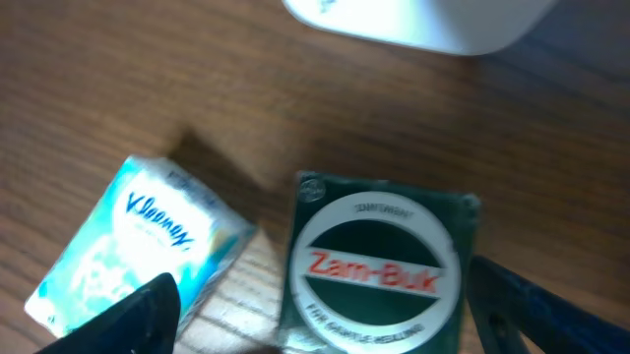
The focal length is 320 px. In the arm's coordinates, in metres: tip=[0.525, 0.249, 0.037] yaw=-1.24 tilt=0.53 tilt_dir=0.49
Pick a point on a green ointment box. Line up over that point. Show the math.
Green ointment box: pixel (384, 232)
Going straight down, the gripper lands at: (315, 283)
Gap right in the image ~ 0.023 m
Gap up in the image ~ 0.018 m
Image right, in the arm's axes = (cos(yaw), sin(yaw)) = (cos(-1.24), sin(-1.24)) = (0.325, -0.946)
Image up, in the arm's axes = (-sin(yaw), cos(yaw)) = (0.946, 0.325)
Move = gap right * image right + gap up * image up = 0.023 * (0.325, -0.946) + 0.018 * (0.946, 0.325) = (0.025, -0.016) m
Target = tip + move = (0.525, 0.249) + (0.025, -0.016) = (0.550, 0.233) m
Distance to move = sqrt(0.025**2 + (-0.016)**2) = 0.030 m
Already lined up (within 0.02 m)? 0.030 >= 0.02, so no
